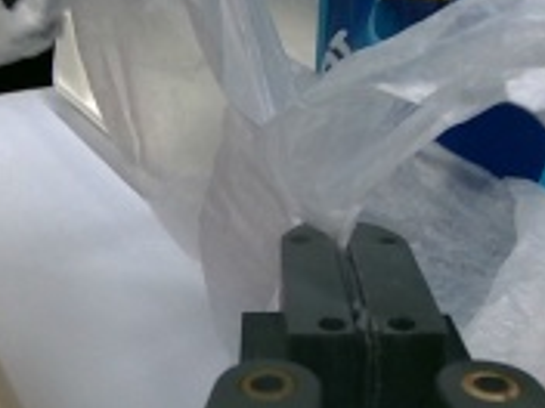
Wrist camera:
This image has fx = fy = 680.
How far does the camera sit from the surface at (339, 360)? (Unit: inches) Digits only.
3.2
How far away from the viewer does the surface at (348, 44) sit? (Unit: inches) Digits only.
10.5
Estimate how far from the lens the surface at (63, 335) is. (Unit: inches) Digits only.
13.6
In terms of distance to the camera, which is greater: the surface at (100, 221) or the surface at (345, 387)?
surface at (100, 221)
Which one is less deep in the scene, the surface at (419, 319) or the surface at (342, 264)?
surface at (419, 319)
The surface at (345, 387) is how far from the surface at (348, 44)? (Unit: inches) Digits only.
8.0
